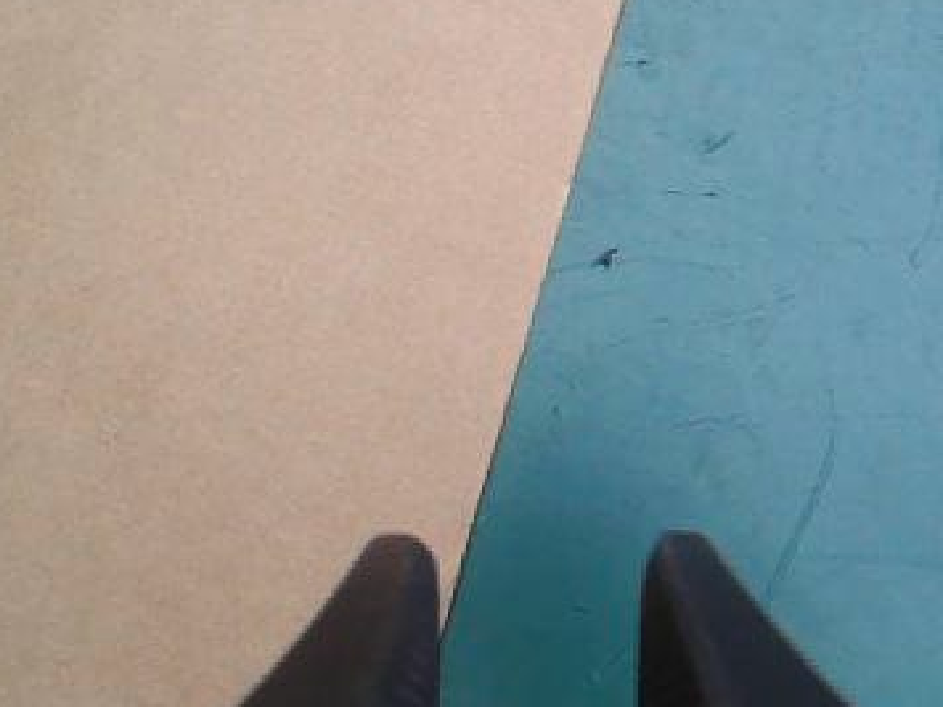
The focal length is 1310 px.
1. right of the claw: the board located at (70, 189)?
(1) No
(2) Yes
1
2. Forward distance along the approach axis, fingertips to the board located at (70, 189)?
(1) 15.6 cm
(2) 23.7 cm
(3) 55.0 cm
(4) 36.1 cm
1
